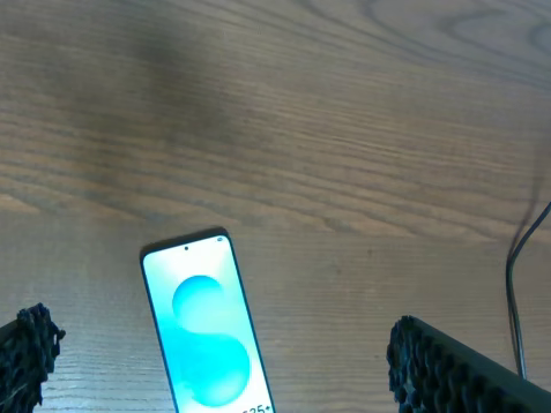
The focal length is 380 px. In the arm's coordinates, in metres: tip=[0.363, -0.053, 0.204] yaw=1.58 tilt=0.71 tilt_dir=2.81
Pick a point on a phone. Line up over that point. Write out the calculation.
Phone: pixel (217, 382)
Spot straight below the gripper: (146, 299)
Offset right in the image ≈ 0.057 m
Offset up in the image ≈ -0.063 m
Image right, in the arm's axes = (cos(yaw), sin(yaw)) = (cos(1.58), sin(1.58)) = (-0.009, 1.000)
Image up, in the arm's axes = (-sin(yaw), cos(yaw)) = (-1.000, -0.009)
Move = offset right × image right + offset up × image up = 0.057 × (-0.009, 1.000) + (-0.063) × (-1.000, -0.009) = (0.062, 0.058) m
Goal = tip + move = (0.363, -0.053) + (0.062, 0.058) = (0.425, 0.005) m
Length of the move = √(0.062² + 0.058²) = 0.085 m
Already lined up (within 0.02 m)? 0.085 ≥ 0.02, so no
